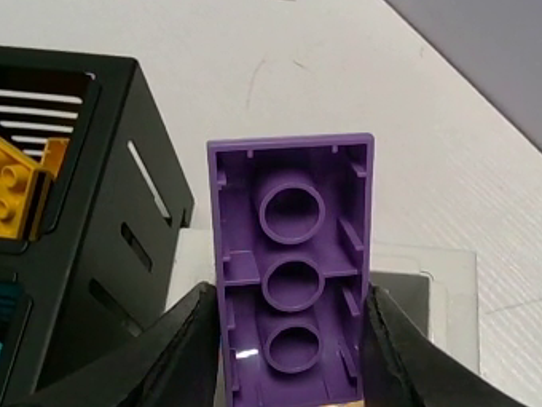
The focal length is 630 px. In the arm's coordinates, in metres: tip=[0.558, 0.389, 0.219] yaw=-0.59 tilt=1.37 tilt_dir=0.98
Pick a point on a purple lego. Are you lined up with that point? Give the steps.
Purple lego: pixel (292, 198)
Going straight down, the gripper lands at: (292, 300)
Offset right in the picture ≈ 0.000 m
Offset up in the picture ≈ 0.016 m
Picture right, in the arm's axes = (cos(yaw), sin(yaw)) = (cos(-0.59), sin(-0.59)) = (0.831, -0.556)
Picture up, in the arm's axes = (-sin(yaw), cos(yaw)) = (0.556, 0.831)
Move = offset right * picture right + offset up * picture up = 0.000 * (0.831, -0.556) + 0.016 * (0.556, 0.831) = (0.009, 0.013) m
Target = tip + move = (0.558, 0.389) + (0.009, 0.013) = (0.567, 0.402) m
Length of the move = sqrt(0.009^2 + 0.013^2) = 0.016 m
Lined up (within 0.02 m)? 0.016 < 0.02, so yes
